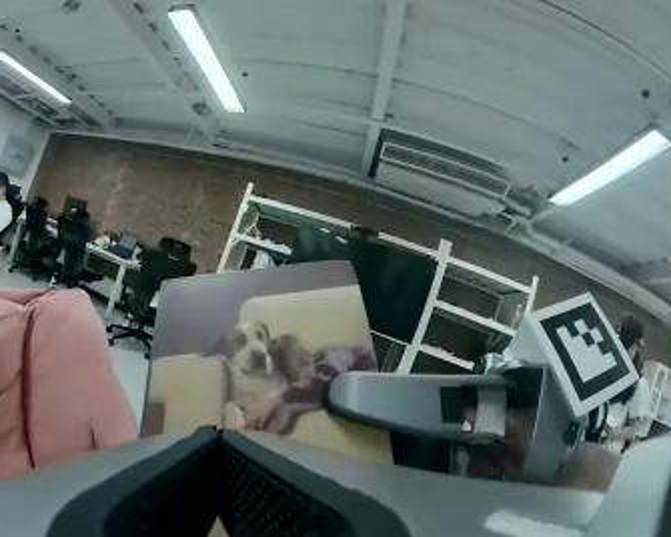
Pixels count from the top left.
* **measured depth of the surface at [45, 333]:** 0.35 metres
* **measured depth of the surface at [397, 113]:** 2.83 metres
* **the surface at [221, 149] range from camera:** 3.76 metres
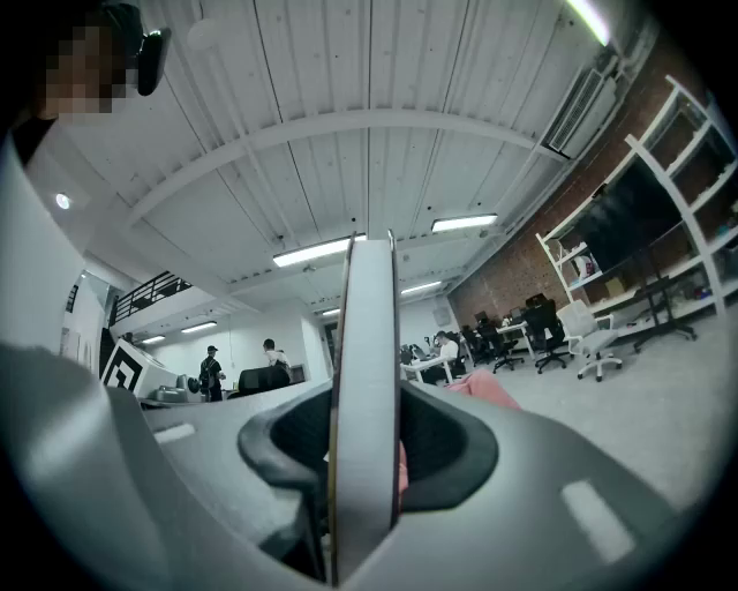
* **measured depth of the surface at [286, 257]:** 2.02 metres
* **measured depth of the surface at [231, 321]:** 3.64 metres
* **the surface at [256, 261] range from camera:** 2.48 metres
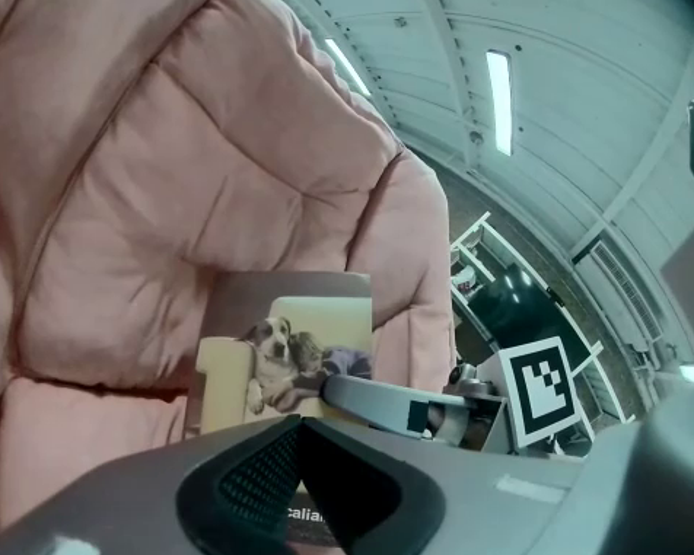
* **measured depth of the surface at [448, 286]:** 0.38 metres
* **measured depth of the surface at [423, 233]:** 0.38 metres
* **the surface at [353, 153] range from camera:** 0.30 metres
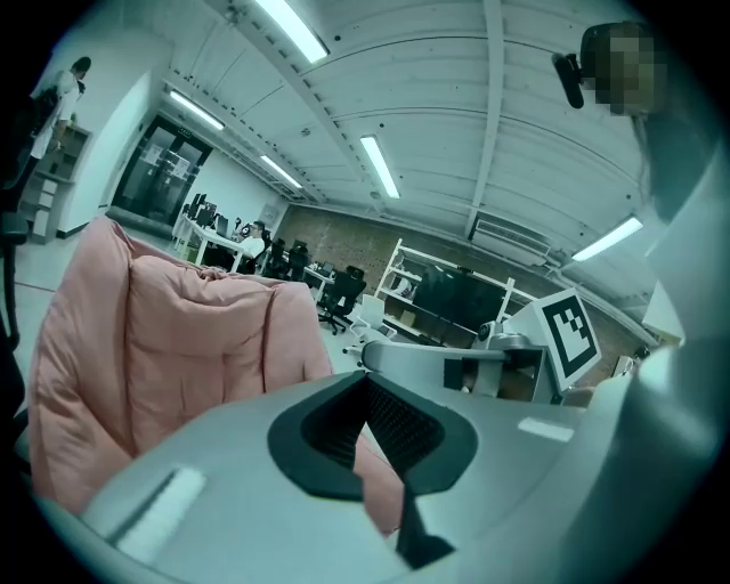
* **measured depth of the surface at [349, 249]:** 4.29 metres
* **measured depth of the surface at [366, 277]:** 3.95 metres
* **the surface at [327, 228] range from camera:** 4.67 metres
